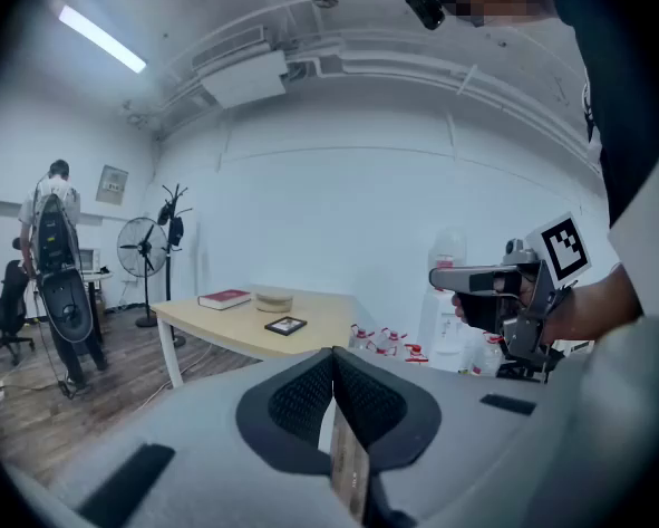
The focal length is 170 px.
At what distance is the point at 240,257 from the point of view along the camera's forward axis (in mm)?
1597

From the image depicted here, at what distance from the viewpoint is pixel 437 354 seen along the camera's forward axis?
103.3 cm

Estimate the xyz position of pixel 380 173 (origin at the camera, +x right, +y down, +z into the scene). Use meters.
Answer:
(0.459, -0.806, 1.369)

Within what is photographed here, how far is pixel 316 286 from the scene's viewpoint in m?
1.47

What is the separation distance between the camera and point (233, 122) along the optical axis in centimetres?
163.1

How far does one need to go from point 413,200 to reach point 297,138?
1.30 meters

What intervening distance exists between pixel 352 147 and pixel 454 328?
1.74 m

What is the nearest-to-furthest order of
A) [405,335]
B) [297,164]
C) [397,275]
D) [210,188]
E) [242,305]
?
[242,305] → [405,335] → [397,275] → [297,164] → [210,188]

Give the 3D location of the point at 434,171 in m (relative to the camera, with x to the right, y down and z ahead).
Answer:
(0.957, -0.843, 1.287)

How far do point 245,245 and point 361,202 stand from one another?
1188 millimetres

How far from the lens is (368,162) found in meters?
1.38

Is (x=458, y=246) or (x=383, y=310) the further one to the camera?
(x=383, y=310)

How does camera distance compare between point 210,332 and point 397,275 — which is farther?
point 397,275

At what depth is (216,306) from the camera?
29.16 inches

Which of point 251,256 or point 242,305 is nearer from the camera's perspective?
point 242,305

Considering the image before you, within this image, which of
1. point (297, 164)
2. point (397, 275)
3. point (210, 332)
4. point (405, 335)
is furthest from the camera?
point (297, 164)

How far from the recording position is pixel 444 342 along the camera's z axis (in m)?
1.03

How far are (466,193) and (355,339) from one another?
5.310ft

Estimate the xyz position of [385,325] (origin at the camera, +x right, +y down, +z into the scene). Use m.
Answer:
(0.486, 0.533, 1.380)

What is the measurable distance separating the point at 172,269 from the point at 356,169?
2591 millimetres

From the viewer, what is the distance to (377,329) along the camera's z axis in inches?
54.72

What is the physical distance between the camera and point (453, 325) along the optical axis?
3.332 feet

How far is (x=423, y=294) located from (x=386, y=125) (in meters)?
1.64
